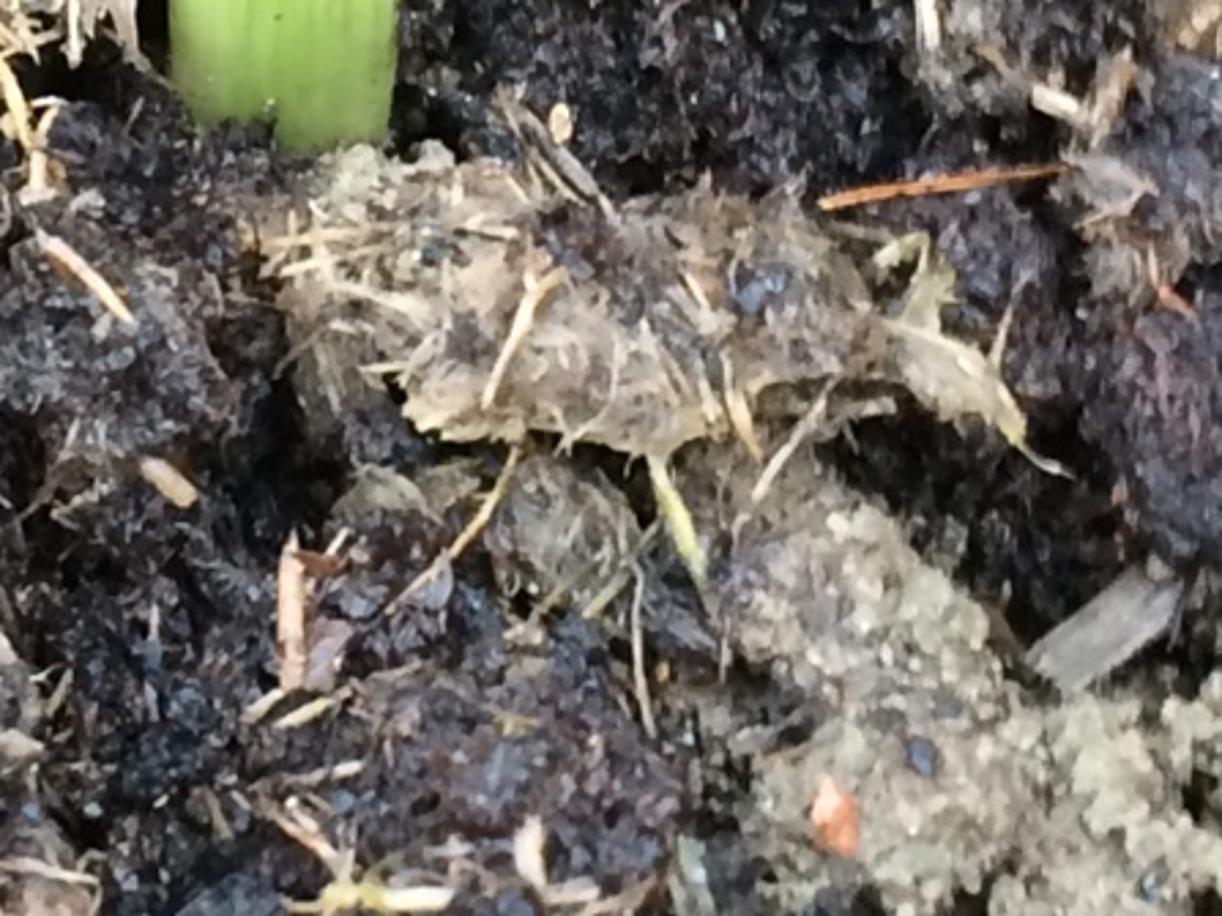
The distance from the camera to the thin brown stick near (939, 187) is 20.5 centimeters.
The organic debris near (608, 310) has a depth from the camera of 19.6 centimeters.
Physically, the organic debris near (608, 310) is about 3.7 centimeters in length.
